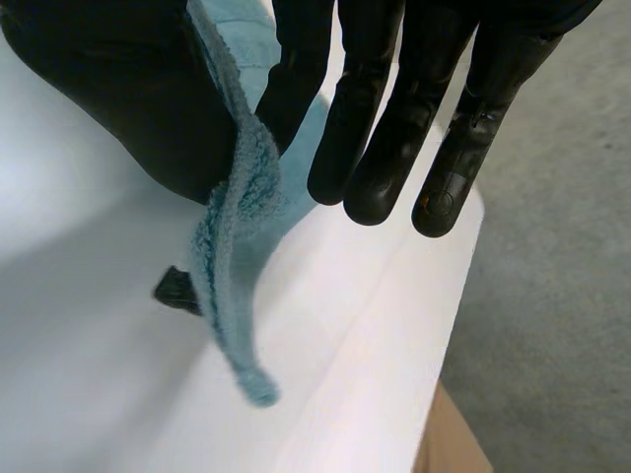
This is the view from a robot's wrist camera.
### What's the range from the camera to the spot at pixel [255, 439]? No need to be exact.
10 inches

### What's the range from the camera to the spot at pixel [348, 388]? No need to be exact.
13 inches

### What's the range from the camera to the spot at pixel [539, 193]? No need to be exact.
28 inches

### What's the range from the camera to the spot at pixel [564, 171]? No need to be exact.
26 inches

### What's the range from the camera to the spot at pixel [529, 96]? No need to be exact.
25 inches

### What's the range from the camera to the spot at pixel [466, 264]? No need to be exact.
23 inches

